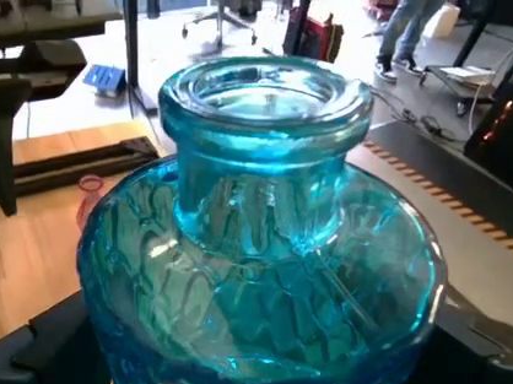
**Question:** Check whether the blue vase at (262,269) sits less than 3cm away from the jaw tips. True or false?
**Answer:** false

